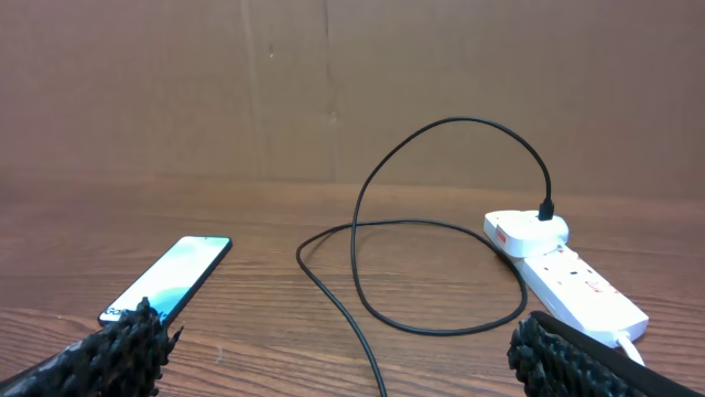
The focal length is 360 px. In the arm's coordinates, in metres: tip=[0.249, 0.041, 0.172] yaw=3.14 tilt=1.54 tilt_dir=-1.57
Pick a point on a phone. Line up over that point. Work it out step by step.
Phone: at (170, 281)
Going straight down, the gripper lands: below the image
Error right in the image ≈ -0.211 m
Error up in the image ≈ 0.245 m
Image right, in the arm's axes = (cos(yaw), sin(yaw)) = (cos(3.14), sin(3.14)) = (-1.000, 0.002)
Image up, in the arm's axes = (-sin(yaw), cos(yaw)) = (-0.002, -1.000)
Move = error right × image right + error up × image up = -0.211 × (-1.000, 0.002) + 0.245 × (-0.002, -1.000) = (0.211, -0.245) m
New position = tip + move = (0.249, 0.041) + (0.211, -0.245) = (0.460, -0.204) m
Length of the move = √(0.211² + (-0.245)²) = 0.323 m
Lined up before the move (within 0.02 m)? 0.323 ≥ 0.02, so no
